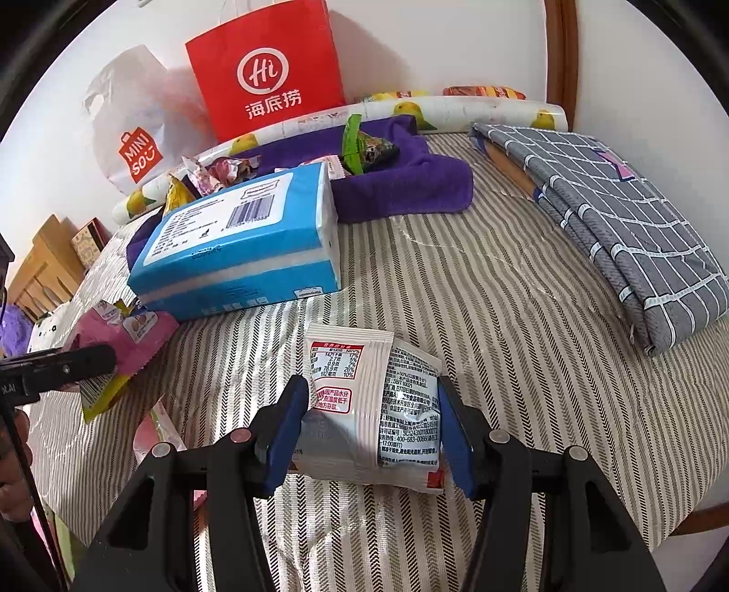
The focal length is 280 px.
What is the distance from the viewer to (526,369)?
13.0cm

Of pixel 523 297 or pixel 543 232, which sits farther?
pixel 543 232

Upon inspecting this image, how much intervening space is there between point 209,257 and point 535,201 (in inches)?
10.91

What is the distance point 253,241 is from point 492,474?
0.150 metres

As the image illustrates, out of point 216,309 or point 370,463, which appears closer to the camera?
point 370,463

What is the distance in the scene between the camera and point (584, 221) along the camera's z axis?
0.153m

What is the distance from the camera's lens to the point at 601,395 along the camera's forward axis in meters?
0.110

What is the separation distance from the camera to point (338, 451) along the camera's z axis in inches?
3.72

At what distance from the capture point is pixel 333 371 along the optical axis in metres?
0.109

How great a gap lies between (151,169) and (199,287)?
1.343ft

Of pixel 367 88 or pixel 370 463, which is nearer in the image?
pixel 370 463

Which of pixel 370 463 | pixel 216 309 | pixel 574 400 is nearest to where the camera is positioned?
pixel 370 463

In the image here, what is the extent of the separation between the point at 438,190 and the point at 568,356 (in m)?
0.160

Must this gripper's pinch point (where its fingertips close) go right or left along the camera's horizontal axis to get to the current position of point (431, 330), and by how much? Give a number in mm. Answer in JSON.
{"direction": "right", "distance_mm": 33}

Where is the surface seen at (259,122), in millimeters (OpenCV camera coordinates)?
(-182, -310, 363)

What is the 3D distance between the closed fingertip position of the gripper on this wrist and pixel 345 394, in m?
0.030

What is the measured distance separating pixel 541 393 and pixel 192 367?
0.210m

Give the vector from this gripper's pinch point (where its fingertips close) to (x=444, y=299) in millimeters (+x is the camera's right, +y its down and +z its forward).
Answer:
(44, -43, 37)

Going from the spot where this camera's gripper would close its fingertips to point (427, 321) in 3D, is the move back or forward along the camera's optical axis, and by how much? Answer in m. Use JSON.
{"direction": "forward", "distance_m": 0.028}

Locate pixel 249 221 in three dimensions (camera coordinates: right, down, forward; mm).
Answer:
(-70, -51, 147)

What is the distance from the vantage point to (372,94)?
38.9 cm

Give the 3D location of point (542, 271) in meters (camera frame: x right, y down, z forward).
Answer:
(0.123, -0.027, 0.172)

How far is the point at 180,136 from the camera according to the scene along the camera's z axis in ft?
1.092

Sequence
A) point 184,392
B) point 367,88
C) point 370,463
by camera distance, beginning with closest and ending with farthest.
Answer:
point 370,463, point 184,392, point 367,88

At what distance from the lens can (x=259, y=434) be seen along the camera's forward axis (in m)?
0.075

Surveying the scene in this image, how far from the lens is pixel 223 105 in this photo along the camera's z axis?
1.064 feet

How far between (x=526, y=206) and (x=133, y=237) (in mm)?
423
